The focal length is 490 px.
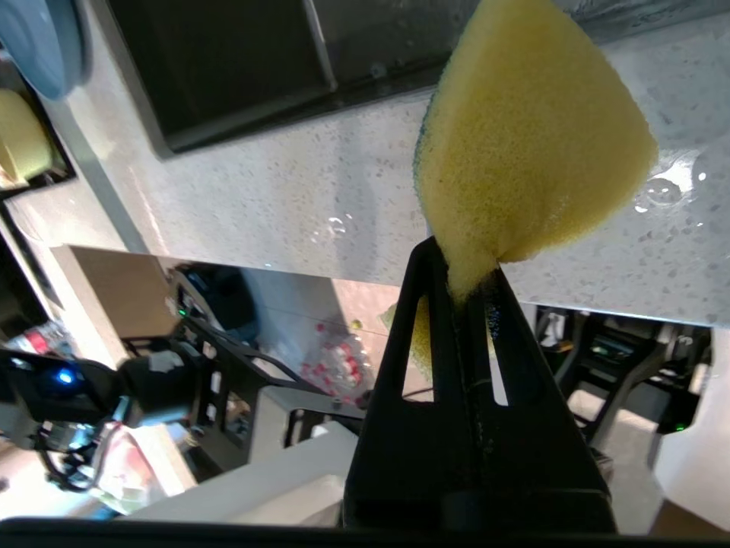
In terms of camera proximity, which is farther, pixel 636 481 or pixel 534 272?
pixel 636 481

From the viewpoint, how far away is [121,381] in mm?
587

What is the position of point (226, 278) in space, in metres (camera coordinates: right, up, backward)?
(-0.704, -0.023, -2.580)

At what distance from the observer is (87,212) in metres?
0.730

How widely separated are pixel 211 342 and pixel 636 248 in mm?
563

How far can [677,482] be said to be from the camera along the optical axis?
35.69 inches

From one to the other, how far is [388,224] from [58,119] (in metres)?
0.558

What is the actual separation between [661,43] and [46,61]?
1.887ft

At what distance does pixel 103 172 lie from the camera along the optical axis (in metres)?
0.594

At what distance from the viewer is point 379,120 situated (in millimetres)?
241

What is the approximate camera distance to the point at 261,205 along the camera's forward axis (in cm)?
36.2

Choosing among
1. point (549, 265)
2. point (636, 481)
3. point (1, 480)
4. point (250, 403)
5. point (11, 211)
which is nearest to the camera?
point (549, 265)

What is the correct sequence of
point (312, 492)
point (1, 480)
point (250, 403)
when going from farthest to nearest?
point (1, 480), point (250, 403), point (312, 492)

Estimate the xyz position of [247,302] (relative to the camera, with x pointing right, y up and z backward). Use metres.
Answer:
(-0.614, -0.152, -2.634)

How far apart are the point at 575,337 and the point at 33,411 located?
2.877 ft

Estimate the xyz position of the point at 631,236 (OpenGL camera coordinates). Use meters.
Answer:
(0.099, 0.014, -0.174)

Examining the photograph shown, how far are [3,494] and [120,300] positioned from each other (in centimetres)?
123.3

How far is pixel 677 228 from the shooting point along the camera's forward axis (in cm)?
16.1

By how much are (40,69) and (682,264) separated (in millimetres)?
616

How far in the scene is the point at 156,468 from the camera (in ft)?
4.988

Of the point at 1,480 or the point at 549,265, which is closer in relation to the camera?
the point at 549,265

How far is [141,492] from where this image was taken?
5.145 feet

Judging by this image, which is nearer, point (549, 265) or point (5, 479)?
point (549, 265)
